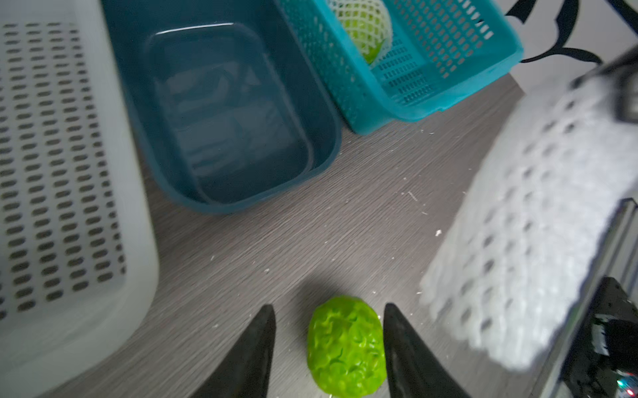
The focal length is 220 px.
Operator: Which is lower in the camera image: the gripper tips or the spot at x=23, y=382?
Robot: the spot at x=23, y=382
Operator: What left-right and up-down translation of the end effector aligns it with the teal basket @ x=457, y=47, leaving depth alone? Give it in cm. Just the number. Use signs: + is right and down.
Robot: [20.4, -11.9]
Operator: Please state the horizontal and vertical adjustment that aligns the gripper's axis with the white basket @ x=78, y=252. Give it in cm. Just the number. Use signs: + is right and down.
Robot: [-20.5, 3.8]
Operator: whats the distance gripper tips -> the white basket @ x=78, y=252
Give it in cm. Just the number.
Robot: 22.4
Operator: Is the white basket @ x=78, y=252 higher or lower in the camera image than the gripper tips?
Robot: higher
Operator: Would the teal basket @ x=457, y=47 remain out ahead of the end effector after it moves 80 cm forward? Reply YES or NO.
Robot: NO
